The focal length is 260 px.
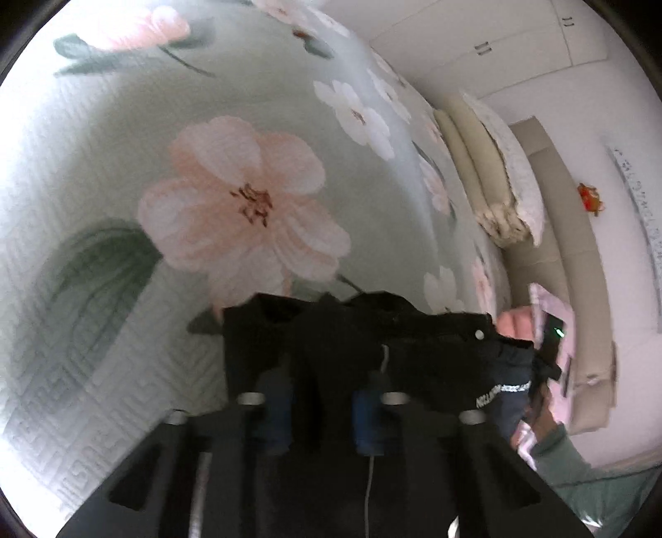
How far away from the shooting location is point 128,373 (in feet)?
0.373

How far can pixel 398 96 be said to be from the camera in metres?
0.638

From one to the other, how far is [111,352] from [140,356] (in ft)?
0.066

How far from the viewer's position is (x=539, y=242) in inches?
36.61

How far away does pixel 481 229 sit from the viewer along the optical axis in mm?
884

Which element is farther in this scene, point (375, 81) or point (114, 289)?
point (375, 81)

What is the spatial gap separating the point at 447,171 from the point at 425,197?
377 millimetres

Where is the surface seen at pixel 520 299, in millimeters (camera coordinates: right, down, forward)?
(997, 93, 1025)

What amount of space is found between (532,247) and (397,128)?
103.0 centimetres

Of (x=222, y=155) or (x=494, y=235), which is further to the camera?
(x=494, y=235)

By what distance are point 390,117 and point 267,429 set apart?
640mm

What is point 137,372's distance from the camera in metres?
0.118

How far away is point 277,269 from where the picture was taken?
20.8 cm

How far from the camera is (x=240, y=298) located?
18.0 centimetres

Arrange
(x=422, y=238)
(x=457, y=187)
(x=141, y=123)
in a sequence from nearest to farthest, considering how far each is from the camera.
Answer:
(x=141, y=123)
(x=422, y=238)
(x=457, y=187)

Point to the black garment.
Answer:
[372, 335]

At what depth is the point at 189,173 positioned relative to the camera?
0.554 feet

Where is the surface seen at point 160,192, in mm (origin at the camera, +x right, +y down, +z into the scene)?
(-121, -65, 151)
